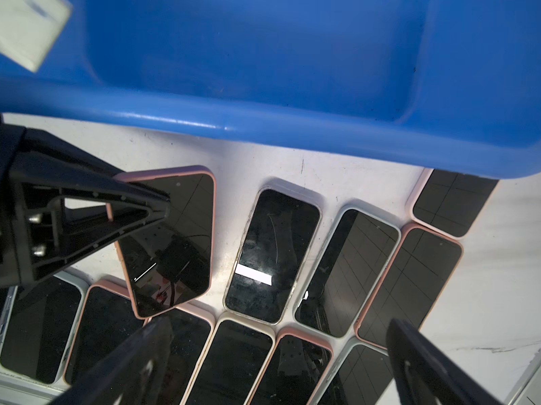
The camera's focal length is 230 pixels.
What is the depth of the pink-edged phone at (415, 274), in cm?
26.8
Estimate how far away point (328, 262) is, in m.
0.260
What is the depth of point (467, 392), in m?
0.063
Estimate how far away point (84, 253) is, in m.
0.124
